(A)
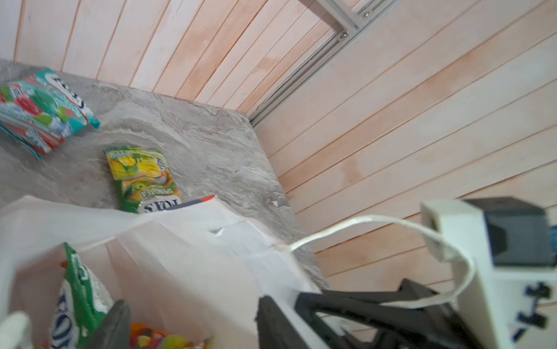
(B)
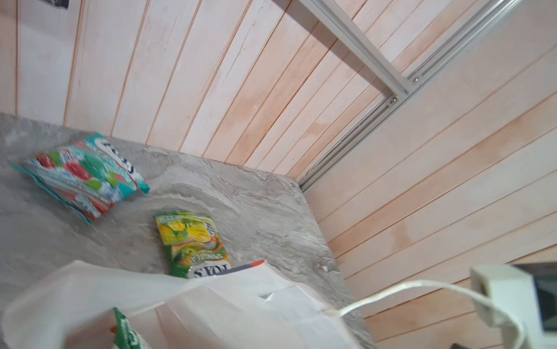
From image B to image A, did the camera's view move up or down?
down
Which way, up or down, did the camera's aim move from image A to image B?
up
